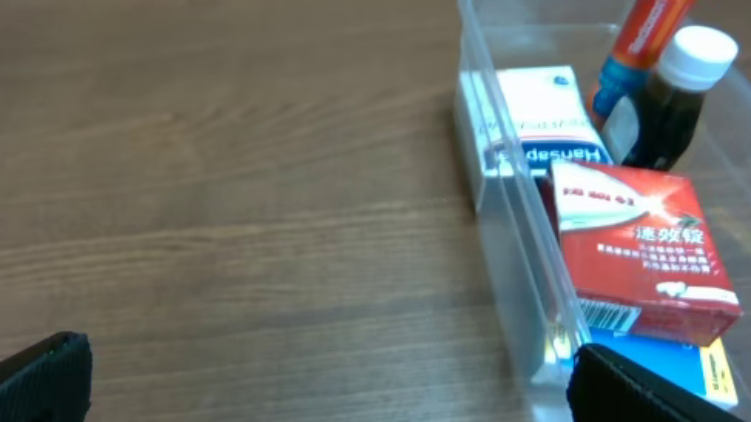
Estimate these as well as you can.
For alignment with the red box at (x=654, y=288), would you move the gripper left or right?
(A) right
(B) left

(A) right

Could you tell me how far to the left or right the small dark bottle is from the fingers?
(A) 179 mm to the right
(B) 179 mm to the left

(A) 179 mm to the right

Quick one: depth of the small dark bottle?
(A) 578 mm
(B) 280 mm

(B) 280 mm

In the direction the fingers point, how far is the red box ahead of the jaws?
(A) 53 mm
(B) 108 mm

(B) 108 mm

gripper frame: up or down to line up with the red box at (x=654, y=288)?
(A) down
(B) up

(A) down

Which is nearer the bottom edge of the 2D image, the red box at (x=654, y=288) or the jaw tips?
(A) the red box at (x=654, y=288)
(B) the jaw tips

(B) the jaw tips

